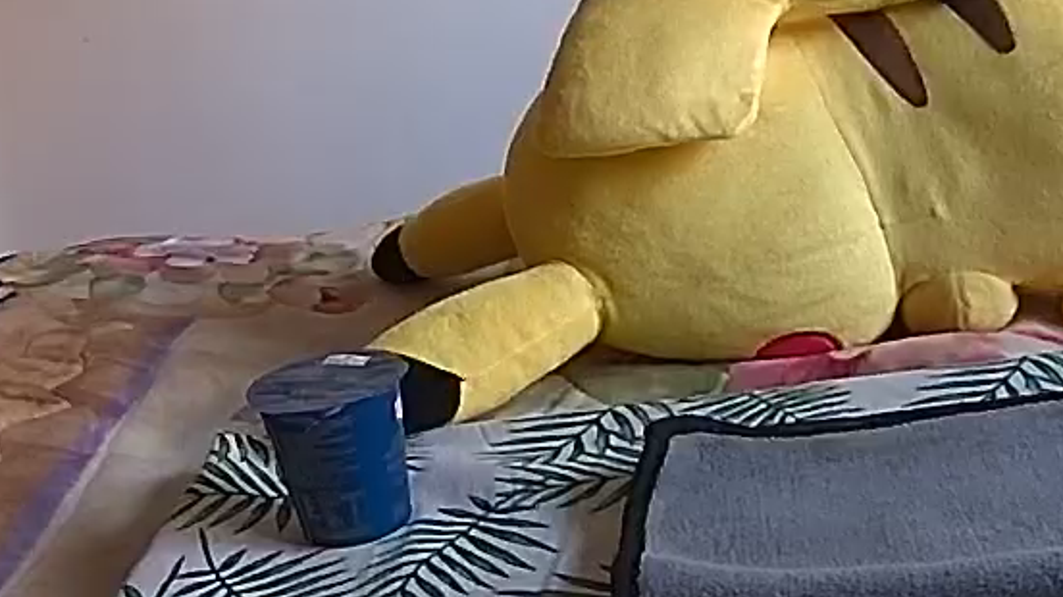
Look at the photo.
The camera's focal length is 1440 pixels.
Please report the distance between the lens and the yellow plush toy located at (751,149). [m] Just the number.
0.743
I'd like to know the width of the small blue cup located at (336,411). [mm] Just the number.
52
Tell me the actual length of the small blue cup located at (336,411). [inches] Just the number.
3.0
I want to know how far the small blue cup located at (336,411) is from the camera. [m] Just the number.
0.552
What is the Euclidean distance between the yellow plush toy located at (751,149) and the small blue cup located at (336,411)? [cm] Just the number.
28.1
